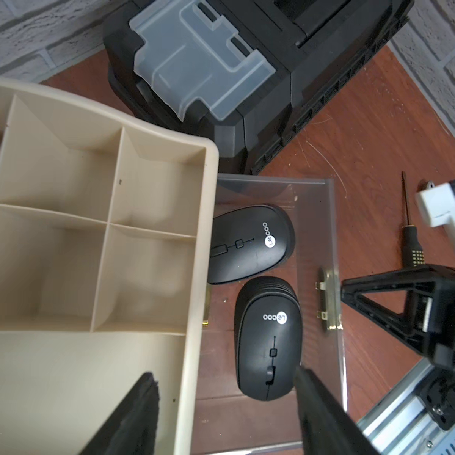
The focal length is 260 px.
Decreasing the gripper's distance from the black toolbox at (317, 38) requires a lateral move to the right.
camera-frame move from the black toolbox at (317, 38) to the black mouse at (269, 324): 2 in left, 10 in down and 2 in back
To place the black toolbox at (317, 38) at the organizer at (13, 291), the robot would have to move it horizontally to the left in the image.
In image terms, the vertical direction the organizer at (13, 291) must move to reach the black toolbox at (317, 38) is up.
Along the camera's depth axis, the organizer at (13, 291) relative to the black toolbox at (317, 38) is closer.
